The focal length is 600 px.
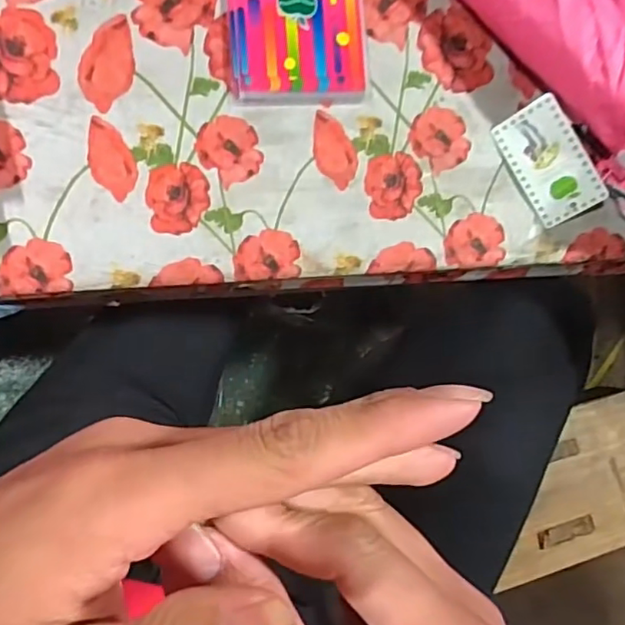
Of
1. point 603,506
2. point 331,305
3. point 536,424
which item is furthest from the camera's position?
point 331,305

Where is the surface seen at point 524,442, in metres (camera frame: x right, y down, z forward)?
(0.154, 0.095, 0.443)

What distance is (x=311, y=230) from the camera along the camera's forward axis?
36.8 cm

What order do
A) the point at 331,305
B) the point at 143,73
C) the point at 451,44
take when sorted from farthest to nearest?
the point at 331,305
the point at 451,44
the point at 143,73

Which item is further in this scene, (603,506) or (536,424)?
(603,506)

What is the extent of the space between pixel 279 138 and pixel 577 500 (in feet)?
1.36

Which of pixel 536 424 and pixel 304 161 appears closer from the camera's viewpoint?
pixel 304 161

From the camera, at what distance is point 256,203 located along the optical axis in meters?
0.36

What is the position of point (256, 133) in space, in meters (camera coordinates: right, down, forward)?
(-0.034, -0.107, 0.363)

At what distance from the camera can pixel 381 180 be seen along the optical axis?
14.84 inches

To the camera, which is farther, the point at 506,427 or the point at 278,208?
the point at 506,427

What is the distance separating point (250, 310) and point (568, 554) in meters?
0.68

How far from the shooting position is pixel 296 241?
0.37 metres

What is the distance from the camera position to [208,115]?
1.175 ft

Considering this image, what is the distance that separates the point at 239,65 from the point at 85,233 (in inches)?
5.25

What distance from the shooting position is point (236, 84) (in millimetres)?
359

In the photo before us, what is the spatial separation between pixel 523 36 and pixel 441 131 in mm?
68

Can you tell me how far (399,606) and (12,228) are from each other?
0.29 metres

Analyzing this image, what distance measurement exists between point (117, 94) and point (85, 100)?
18 mm

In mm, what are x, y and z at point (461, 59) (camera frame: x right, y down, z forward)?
(94, -159, 390)

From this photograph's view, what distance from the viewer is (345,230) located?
0.37m

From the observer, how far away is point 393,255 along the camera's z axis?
14.91 inches

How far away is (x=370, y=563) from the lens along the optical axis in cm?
16.4
